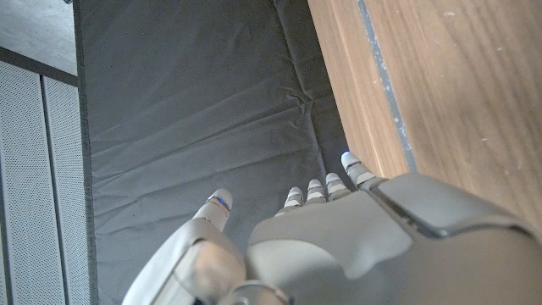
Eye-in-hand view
Is the distance from the camera to the spot at pixel (489, 134) smaller than the distance from the camera to the spot at pixel (76, 282)? Format: JSON
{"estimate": true}
Am I right that the spot at pixel (384, 147) is closer to the camera than the spot at pixel (478, 171), or not? Format: JSON
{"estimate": false}
depth of the spot at pixel (119, 115)
Measure in mm. Format: JSON
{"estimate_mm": 652}
Tell me if the spot at pixel (299, 82) is farther away than the spot at pixel (370, 154). Format: JSON
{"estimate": true}
